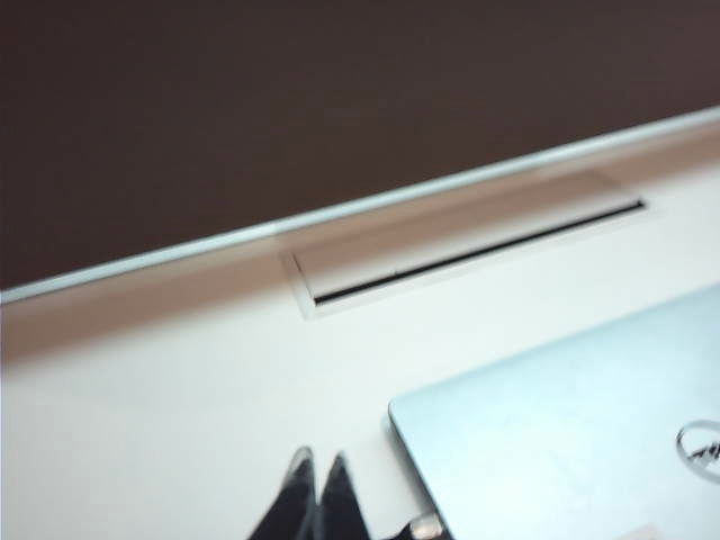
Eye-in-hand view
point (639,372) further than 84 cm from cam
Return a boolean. false
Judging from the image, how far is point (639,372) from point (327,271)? ~28.5 cm
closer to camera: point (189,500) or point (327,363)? point (189,500)
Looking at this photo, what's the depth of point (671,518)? ~26.9 cm
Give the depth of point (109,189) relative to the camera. ~47.7 cm
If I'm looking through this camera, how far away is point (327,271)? ~51.0 cm
